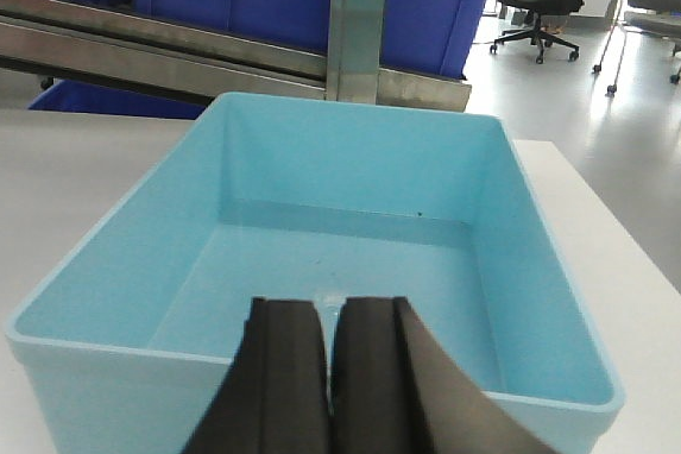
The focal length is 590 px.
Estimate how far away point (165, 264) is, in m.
0.391
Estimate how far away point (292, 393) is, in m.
0.082
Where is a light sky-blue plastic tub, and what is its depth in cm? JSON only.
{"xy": [285, 197], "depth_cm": 53.8}
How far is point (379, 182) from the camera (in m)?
0.523
